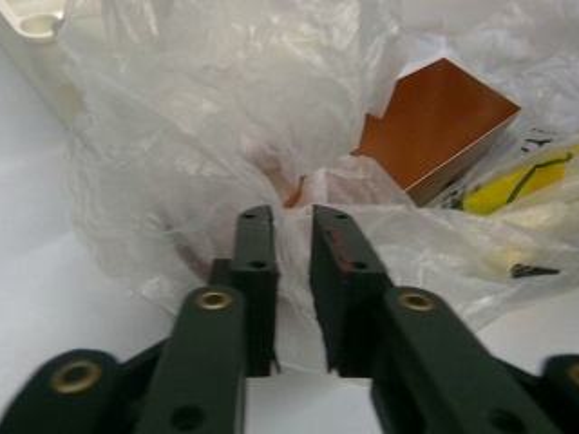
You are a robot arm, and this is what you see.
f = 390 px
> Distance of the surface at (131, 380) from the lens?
Around 6.1 centimetres
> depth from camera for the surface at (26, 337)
Around 16.2 centimetres
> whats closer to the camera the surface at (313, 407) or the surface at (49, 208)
The surface at (313, 407)
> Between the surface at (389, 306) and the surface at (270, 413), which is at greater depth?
The surface at (270, 413)
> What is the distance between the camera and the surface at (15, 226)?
Around 19.0 centimetres
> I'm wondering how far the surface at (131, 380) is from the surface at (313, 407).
Around 12.5 centimetres
